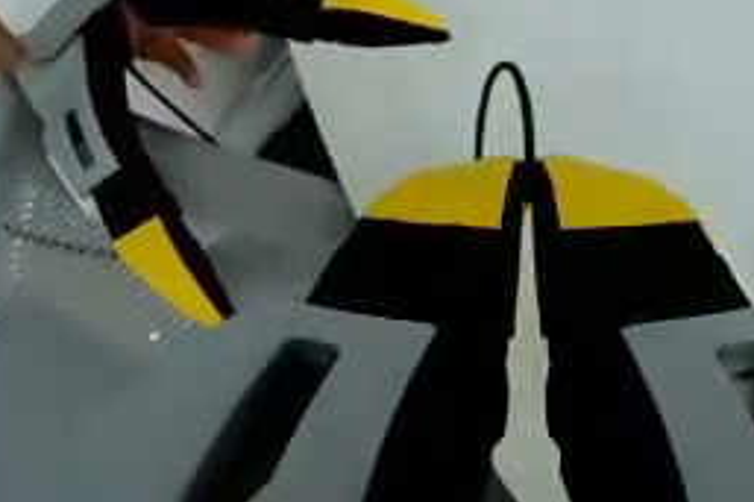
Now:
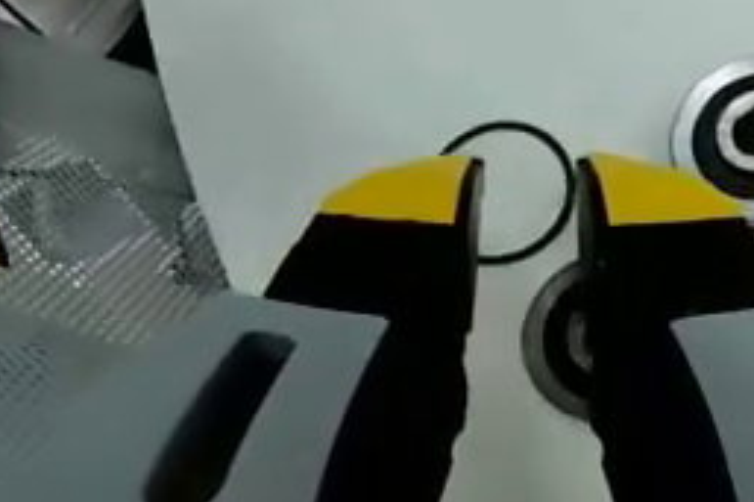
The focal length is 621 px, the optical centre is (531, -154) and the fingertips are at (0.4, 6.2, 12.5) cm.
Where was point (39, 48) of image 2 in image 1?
[222, 157]
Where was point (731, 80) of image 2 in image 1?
out of view
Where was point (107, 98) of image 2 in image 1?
[299, 204]
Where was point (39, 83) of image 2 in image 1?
[238, 193]
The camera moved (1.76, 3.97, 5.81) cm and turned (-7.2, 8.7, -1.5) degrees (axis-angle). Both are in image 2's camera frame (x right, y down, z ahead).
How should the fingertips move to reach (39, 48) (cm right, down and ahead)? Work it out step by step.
In image 1: (222, 157)
Lens distortion: too large to triangulate
Depth by eye ≈ 19.9 cm
Right of the camera ≈ -21.6 cm
Down from the camera ≈ 8.9 cm
Offset = (right, down, depth) − fingertips = (-21.6, 8.9, 19.9) − (0.4, 6.2, 12.5) = (-22.0, 2.7, 7.4) cm
Between the fingers? no
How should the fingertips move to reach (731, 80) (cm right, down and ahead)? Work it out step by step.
In image 1: out of view, so can't triangulate
Depth by eye ≈ 13.5 cm
Right of the camera ≈ 4.8 cm
Down from the camera ≈ 5.6 cm
Offset = (right, down, depth) − fingertips = (4.8, 5.6, 13.5) − (0.4, 6.2, 12.5) = (4.4, -0.6, 1.0) cm
Between the fingers? maybe
